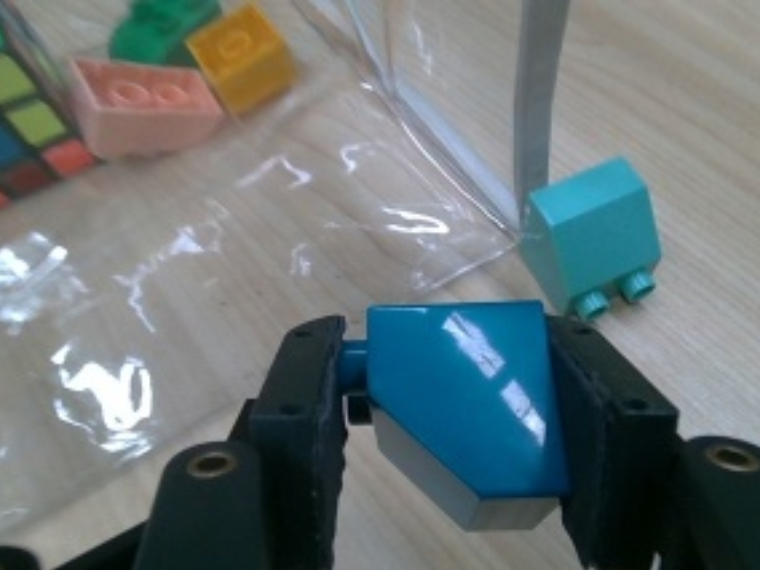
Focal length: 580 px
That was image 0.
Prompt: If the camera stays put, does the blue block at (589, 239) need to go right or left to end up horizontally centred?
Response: Left.

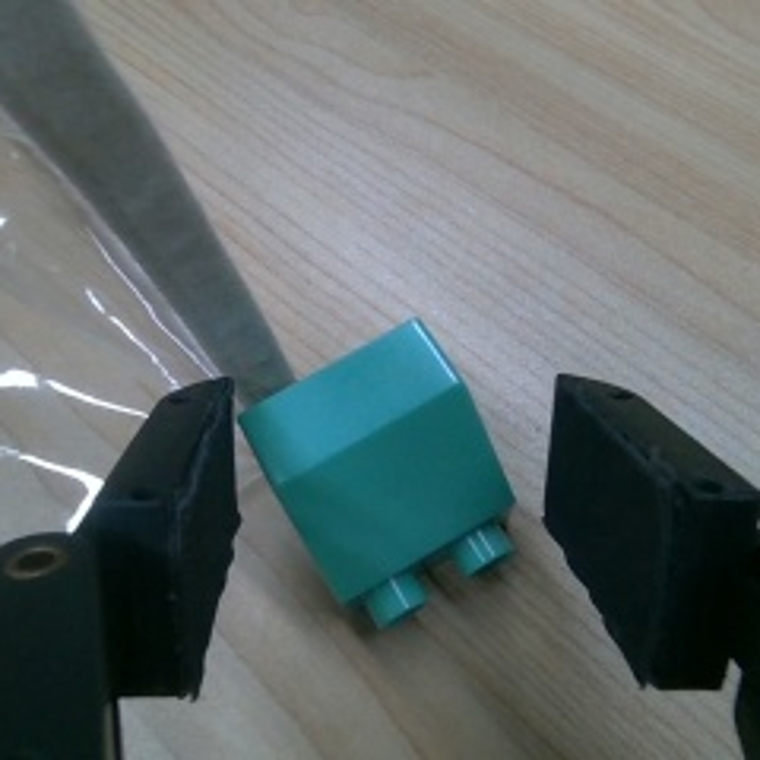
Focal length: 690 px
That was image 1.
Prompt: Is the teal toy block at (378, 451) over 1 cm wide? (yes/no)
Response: Yes.

